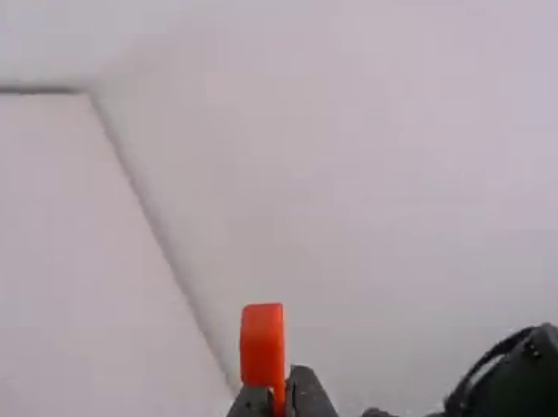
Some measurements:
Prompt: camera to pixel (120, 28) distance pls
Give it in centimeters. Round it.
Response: 79 centimeters

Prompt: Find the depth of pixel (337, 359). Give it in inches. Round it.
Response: 40 inches

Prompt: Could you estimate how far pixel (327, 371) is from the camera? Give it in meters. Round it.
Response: 1.01 meters

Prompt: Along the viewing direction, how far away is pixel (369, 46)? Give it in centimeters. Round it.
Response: 90 centimeters

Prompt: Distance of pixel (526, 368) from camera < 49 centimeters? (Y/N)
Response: Y

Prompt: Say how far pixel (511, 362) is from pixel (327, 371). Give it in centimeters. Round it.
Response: 75 centimeters

